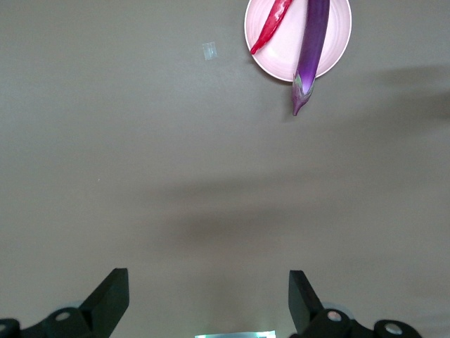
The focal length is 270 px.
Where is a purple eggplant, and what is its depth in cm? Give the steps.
Pixel: (318, 12)
Endpoints: (299, 55), (319, 59)
Apparent size = √((319 − 299)² + (59 − 55)²) = 20 px
Real size ≈ 3.5 cm
Depth = focal length × real size ÷ apparent size = 270 × 3.5 ÷ 20 = 47.2 cm
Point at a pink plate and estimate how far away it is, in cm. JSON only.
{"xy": [277, 58], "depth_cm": 52.5}
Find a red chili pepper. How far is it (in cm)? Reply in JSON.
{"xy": [278, 10], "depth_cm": 48.8}
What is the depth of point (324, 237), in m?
0.602
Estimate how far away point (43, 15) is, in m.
0.511
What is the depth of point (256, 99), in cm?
54.5
